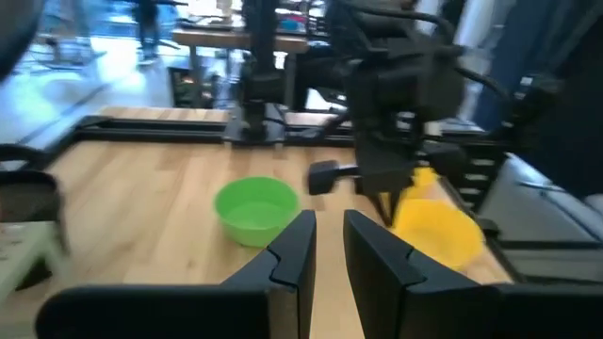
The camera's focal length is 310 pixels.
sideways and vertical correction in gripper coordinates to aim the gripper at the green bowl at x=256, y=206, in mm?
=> left: 87, down: 165
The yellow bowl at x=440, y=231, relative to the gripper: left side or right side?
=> right
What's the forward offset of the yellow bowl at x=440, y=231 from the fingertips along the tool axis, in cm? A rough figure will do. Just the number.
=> 31
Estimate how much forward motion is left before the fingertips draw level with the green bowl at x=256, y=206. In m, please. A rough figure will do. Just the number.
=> 0.35
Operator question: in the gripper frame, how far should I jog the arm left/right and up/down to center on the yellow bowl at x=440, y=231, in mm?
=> right: 198, down: 188
